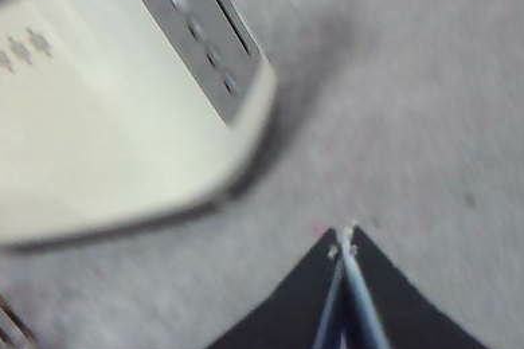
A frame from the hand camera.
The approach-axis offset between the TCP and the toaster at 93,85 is 216 millimeters.
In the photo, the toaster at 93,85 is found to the left of the gripper.
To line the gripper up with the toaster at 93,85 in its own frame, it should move 138 millimeters to the left and 27 millimeters down.
